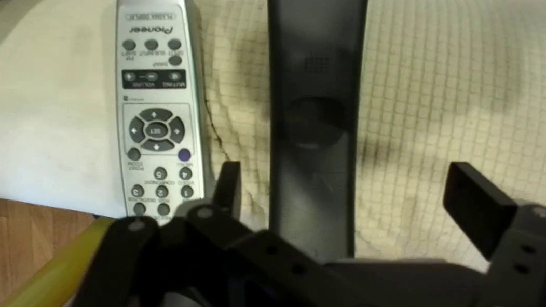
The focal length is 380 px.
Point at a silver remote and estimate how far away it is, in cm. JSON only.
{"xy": [158, 98], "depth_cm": 20.5}
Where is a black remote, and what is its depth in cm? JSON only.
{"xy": [316, 78], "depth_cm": 19.3}
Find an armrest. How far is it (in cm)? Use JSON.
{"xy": [44, 140], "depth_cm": 24.0}
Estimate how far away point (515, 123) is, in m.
0.21
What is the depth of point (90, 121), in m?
0.23
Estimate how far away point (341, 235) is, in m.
0.21
